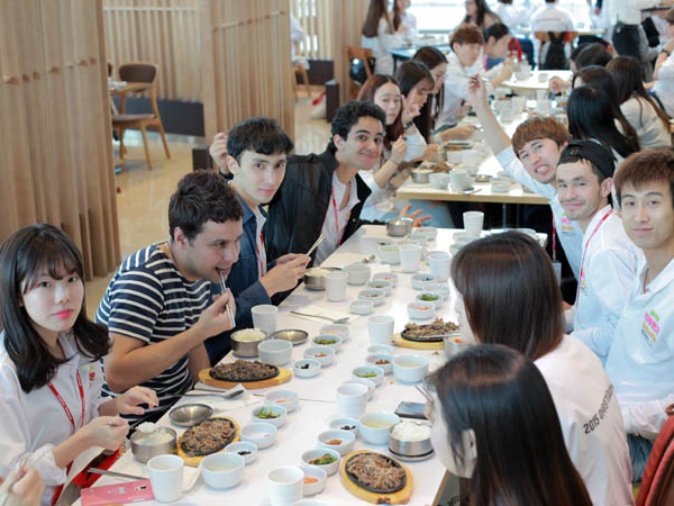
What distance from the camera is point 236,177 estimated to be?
11.4ft

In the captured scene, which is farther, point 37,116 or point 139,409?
point 37,116

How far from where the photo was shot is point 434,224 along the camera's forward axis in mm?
5147

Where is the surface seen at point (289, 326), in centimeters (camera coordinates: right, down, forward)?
(-17, 27, 302)

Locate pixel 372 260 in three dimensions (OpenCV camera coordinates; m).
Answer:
(0.16, 0.03, 3.77)

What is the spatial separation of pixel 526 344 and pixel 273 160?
68.1 inches

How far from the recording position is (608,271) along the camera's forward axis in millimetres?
2925

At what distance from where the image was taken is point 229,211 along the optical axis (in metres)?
2.65

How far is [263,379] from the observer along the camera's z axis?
254 cm

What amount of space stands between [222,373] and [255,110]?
17.4 ft

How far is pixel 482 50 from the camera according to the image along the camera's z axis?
8.62m

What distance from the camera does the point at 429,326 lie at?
292 cm

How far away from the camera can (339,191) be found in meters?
4.09

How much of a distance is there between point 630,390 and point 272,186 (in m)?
1.59

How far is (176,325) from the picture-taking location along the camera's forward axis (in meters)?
2.72

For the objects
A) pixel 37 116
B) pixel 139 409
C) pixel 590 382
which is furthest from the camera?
pixel 37 116

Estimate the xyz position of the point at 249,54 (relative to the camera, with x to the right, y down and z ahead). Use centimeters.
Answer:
(-77, -176, 736)

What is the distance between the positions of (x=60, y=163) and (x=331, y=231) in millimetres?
2112

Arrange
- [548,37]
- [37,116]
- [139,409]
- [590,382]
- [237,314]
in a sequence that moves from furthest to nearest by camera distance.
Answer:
1. [548,37]
2. [37,116]
3. [237,314]
4. [139,409]
5. [590,382]

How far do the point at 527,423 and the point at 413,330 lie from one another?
1505mm

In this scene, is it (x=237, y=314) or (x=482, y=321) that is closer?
(x=482, y=321)

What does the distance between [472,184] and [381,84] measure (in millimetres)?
836

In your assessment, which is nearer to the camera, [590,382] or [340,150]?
[590,382]
